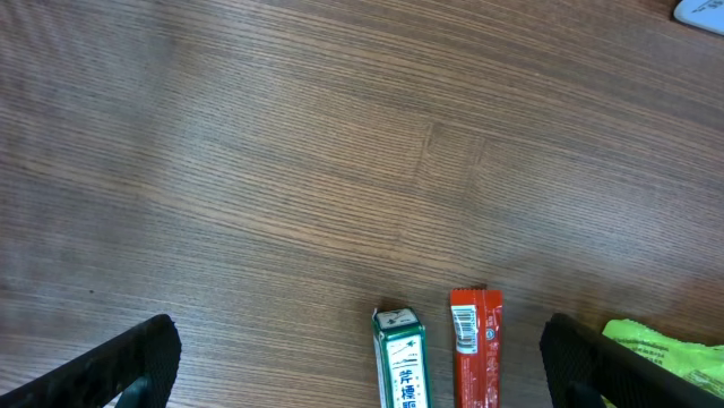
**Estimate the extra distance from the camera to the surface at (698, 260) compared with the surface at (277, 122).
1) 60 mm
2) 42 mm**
2)

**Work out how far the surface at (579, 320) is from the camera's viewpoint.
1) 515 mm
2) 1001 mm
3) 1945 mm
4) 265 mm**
4)

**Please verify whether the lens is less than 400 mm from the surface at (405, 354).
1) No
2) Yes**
2)

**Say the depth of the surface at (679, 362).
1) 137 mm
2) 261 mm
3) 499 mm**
2)

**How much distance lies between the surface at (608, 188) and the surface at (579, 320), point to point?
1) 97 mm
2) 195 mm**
1)

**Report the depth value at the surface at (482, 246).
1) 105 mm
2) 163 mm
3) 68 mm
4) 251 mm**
4)

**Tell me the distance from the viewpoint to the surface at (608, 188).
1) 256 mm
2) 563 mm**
1)

